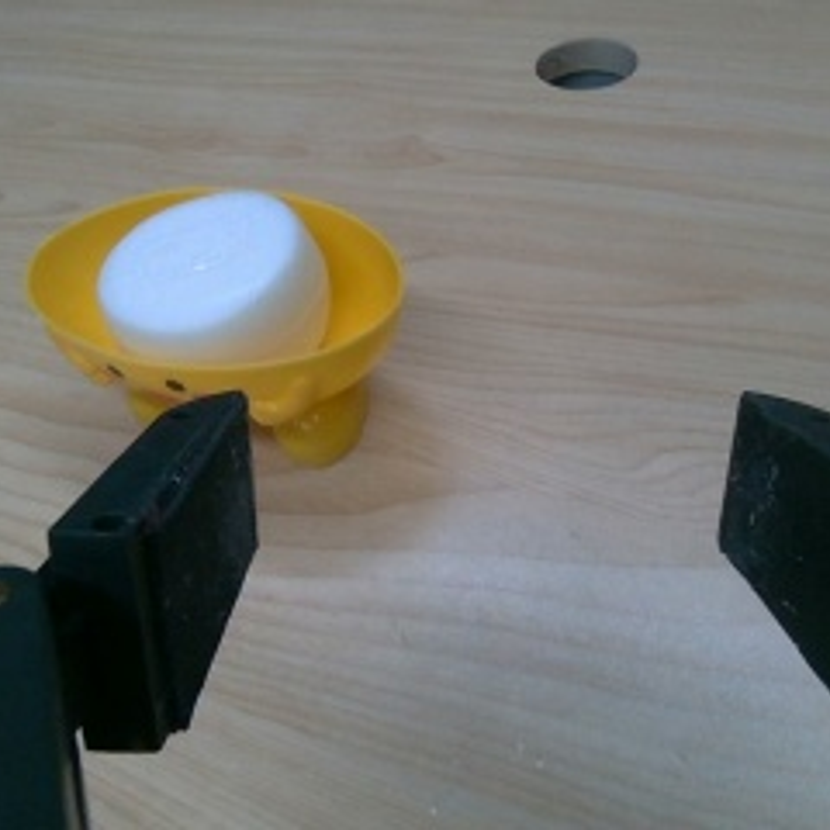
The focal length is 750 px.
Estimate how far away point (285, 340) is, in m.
0.212
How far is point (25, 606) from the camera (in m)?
0.065
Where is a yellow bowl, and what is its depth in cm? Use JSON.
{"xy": [302, 389], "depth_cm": 20.5}
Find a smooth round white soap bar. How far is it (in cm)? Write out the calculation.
Position in the image: (212, 285)
Edges: (102, 276), (326, 276)
Apparent size = 326 - 102 = 224 px
True size ≈ 6.5 cm
Depth = focal length · true size / apparent size = 750 · 6.5 / 224 = 21.8 cm
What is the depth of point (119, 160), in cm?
37.9
